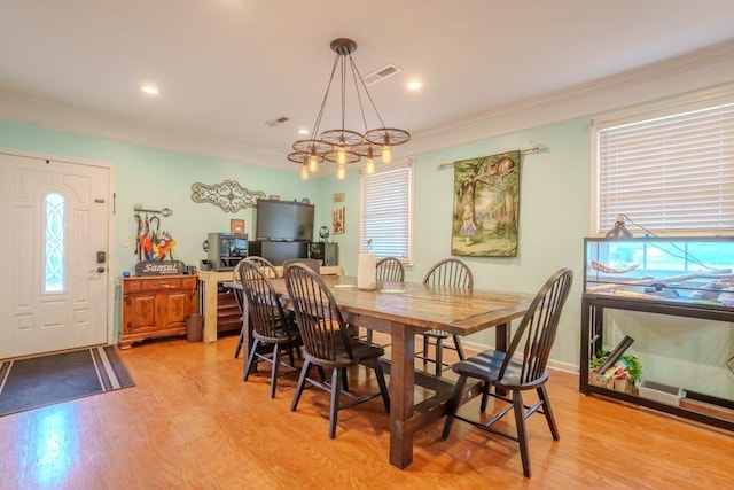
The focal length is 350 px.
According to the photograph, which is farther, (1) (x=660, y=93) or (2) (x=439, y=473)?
(1) (x=660, y=93)

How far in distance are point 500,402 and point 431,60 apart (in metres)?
2.57

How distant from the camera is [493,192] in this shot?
145 inches

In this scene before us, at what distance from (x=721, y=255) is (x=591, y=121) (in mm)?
1404

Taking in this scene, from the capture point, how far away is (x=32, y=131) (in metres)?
3.50

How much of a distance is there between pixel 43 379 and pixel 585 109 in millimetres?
5126

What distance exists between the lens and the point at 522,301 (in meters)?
2.25

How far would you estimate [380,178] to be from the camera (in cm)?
490

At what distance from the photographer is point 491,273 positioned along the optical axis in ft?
12.2

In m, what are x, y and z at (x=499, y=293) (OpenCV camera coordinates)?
(0.99, 0.36, 2.63)

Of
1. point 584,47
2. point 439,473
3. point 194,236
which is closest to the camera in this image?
point 439,473

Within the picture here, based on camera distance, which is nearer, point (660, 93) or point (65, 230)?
point (660, 93)

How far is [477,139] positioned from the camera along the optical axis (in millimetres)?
3820

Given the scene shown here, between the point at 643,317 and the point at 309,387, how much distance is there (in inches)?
106

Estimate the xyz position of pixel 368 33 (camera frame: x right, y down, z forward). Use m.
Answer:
(0.01, -1.37, 2.29)

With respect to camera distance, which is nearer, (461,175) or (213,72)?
(213,72)

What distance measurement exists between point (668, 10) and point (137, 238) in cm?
503

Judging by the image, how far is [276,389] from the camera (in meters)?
2.75

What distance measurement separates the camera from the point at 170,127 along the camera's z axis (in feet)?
13.6

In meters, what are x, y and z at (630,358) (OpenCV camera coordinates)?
(2.01, 0.87, 2.69)

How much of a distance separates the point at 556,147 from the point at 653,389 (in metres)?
2.09

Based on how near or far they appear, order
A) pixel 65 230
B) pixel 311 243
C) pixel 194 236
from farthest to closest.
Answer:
pixel 311 243 → pixel 194 236 → pixel 65 230

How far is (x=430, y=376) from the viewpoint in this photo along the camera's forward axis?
242cm
